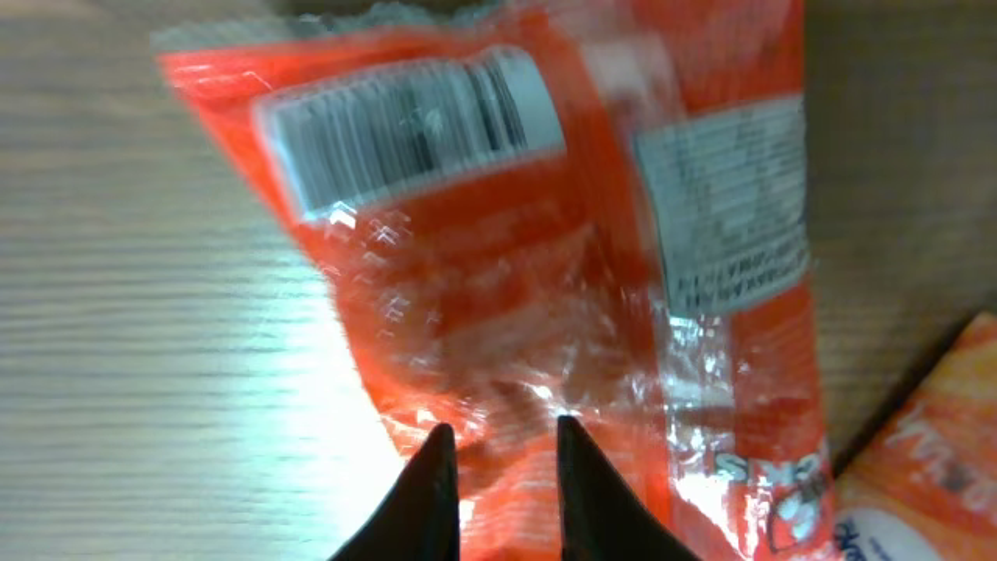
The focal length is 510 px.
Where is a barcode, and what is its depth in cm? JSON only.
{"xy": [382, 131], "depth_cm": 7.8}
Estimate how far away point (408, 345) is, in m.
0.093
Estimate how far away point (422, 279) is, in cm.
8.6
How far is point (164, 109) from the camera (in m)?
0.107
